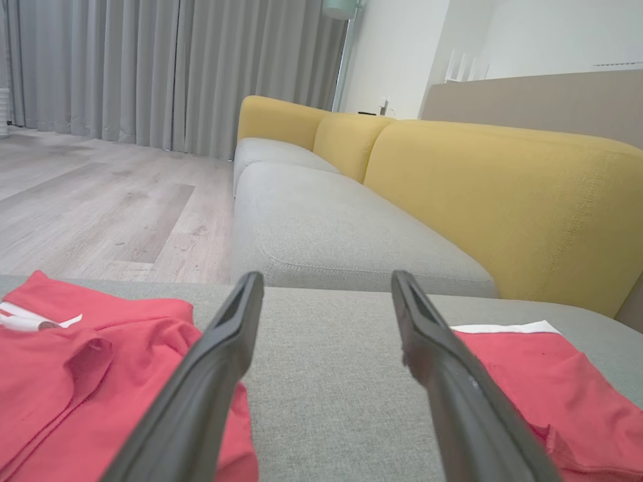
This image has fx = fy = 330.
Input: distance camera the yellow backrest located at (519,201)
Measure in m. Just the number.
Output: 0.761
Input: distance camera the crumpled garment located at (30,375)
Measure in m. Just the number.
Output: 0.176
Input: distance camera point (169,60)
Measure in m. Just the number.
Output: 3.043
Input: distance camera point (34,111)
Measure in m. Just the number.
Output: 2.921
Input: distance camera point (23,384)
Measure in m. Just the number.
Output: 0.171
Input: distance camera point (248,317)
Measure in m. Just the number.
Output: 0.082
